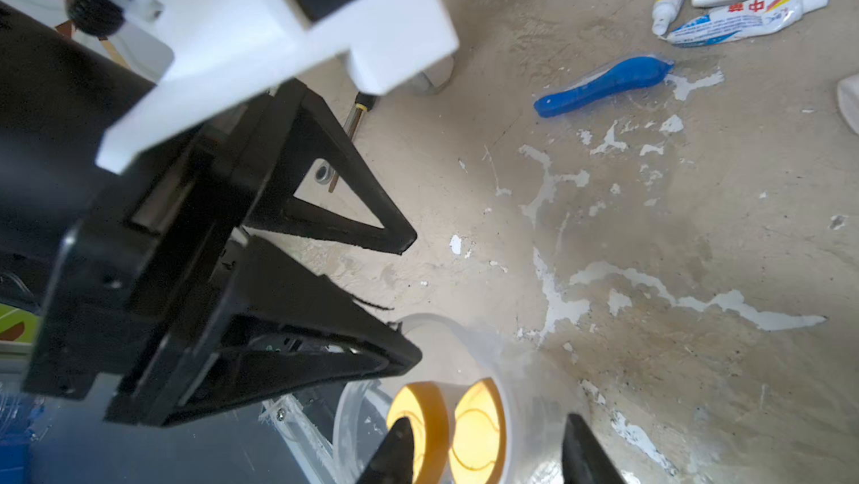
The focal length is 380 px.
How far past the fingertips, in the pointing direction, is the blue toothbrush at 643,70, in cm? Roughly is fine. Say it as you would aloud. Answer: twenty-four centimetres
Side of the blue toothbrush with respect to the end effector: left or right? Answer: right
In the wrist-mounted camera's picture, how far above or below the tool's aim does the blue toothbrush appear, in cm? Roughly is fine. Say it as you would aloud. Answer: five centimetres up
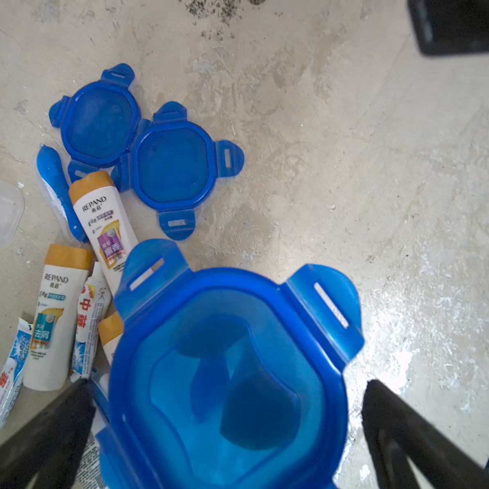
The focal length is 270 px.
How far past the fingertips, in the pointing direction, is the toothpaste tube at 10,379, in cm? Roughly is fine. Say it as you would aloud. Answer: eleven centimetres
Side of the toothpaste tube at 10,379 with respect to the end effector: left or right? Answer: left
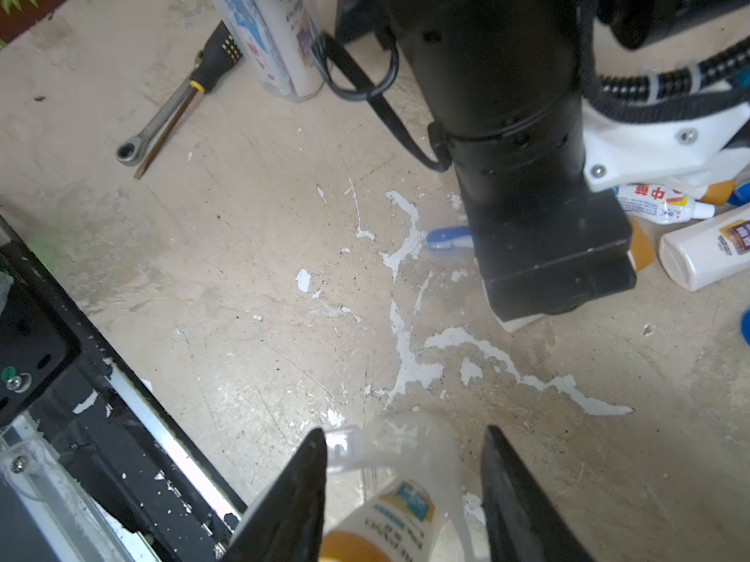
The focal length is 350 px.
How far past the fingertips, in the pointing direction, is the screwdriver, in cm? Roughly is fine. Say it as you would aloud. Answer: thirty-two centimetres
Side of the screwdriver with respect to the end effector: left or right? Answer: left
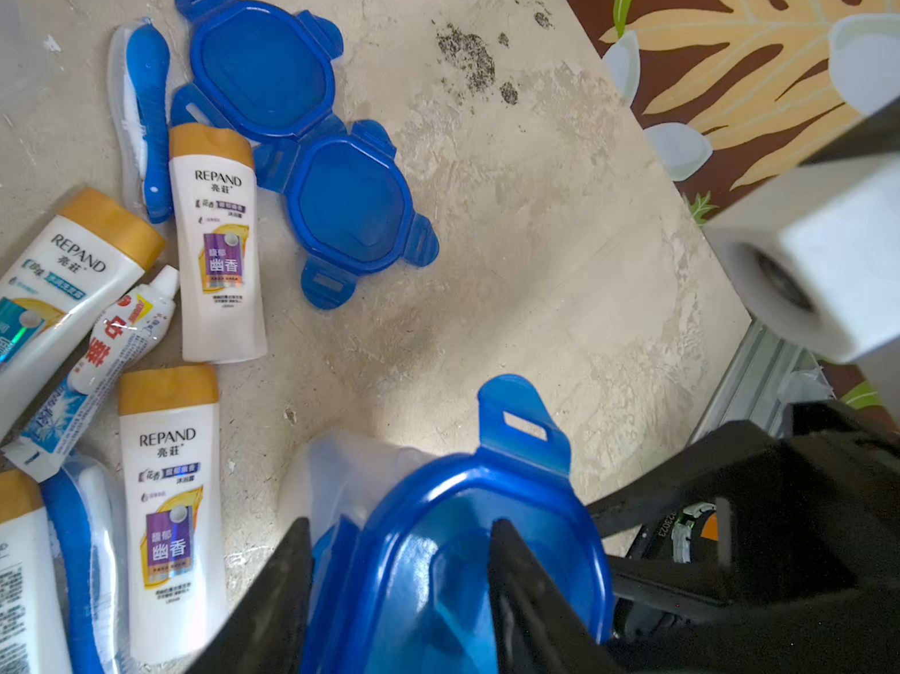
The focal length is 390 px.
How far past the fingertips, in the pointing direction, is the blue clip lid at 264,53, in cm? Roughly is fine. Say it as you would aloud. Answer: twenty-three centimetres
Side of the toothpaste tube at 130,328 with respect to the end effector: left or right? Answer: left
